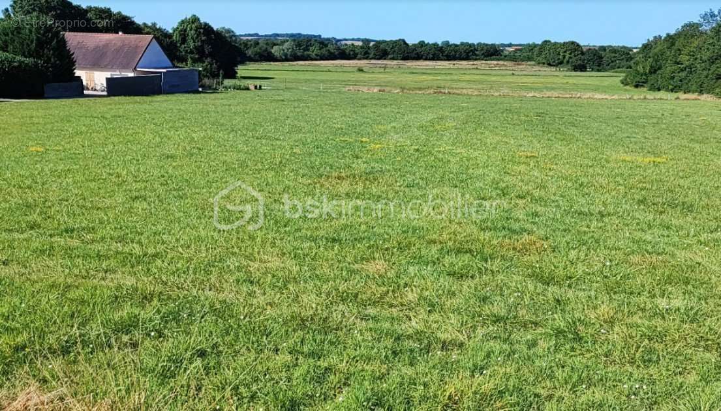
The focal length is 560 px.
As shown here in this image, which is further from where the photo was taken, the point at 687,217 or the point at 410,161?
the point at 410,161

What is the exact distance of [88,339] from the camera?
13.5ft

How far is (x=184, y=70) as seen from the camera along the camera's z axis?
147 ft

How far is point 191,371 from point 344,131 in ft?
51.5

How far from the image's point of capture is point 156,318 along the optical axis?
14.8ft

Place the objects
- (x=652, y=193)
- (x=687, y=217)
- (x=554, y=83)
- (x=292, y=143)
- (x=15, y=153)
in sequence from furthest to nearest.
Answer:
(x=554, y=83) → (x=292, y=143) → (x=15, y=153) → (x=652, y=193) → (x=687, y=217)

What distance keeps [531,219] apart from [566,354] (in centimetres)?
418

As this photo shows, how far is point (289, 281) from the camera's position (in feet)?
18.0

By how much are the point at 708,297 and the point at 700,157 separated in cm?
1144

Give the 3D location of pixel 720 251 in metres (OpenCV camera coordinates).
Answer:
(4.37, 0.55, 6.76)

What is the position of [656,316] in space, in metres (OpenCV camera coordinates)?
(2.54, 0.95, 4.78)

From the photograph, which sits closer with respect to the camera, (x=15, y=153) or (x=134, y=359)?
(x=134, y=359)

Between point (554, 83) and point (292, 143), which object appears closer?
point (292, 143)

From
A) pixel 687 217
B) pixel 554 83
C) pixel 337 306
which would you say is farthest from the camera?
pixel 554 83

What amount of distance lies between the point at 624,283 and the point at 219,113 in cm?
2166

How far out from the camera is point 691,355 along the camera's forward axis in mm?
4145

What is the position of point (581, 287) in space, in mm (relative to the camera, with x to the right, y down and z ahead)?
(2170, 806, 5461)

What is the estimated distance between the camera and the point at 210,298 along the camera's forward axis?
16.3 feet

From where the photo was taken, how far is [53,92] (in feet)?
114

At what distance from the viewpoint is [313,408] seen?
3414 mm

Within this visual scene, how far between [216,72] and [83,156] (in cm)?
5398

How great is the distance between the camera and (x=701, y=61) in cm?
6222

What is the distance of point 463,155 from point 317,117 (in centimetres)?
1133
